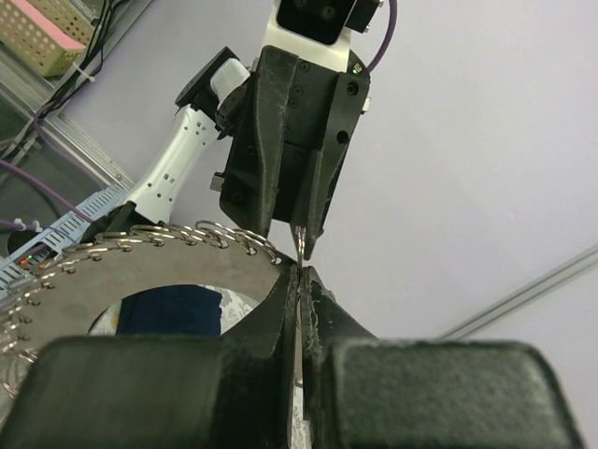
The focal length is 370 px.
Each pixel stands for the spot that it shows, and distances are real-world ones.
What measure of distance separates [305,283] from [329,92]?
14.4cm

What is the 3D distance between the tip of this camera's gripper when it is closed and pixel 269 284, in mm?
14

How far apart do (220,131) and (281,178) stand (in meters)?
0.388

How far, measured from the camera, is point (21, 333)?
14.4cm

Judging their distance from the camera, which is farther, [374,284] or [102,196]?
[374,284]

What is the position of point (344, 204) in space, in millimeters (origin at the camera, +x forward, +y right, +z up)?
(814, 93, 54)

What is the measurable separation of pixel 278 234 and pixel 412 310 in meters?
0.401

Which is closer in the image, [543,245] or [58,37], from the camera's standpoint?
[58,37]

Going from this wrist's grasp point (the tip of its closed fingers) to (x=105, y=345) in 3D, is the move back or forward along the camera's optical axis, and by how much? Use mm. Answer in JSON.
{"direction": "back", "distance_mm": 115}

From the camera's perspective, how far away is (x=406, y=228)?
2.753ft

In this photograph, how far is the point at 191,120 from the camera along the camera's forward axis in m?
0.535

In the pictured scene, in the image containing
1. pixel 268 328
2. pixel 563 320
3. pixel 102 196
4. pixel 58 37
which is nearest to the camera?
pixel 268 328

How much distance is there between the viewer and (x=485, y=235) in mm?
846

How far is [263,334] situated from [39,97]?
83.6 centimetres

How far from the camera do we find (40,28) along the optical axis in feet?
2.261

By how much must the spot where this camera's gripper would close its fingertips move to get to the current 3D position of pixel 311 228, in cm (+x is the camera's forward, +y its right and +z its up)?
(3.0, 0.5, 1.9)

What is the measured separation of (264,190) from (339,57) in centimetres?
10.9

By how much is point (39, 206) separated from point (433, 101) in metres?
0.712

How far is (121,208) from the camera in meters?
0.461

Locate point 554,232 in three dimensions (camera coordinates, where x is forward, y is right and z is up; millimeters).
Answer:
(842, 587, -9)

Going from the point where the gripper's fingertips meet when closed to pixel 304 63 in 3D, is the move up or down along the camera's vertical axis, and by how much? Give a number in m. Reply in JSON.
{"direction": "up", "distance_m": 0.117}

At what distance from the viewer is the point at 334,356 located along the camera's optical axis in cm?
3.7

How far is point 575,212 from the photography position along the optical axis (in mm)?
820

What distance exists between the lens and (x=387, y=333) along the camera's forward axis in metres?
0.978

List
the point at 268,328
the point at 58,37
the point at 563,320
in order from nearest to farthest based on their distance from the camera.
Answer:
the point at 268,328, the point at 58,37, the point at 563,320

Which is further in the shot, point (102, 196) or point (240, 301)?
point (240, 301)

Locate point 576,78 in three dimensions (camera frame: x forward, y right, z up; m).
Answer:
(0.696, 0.527, 0.290)
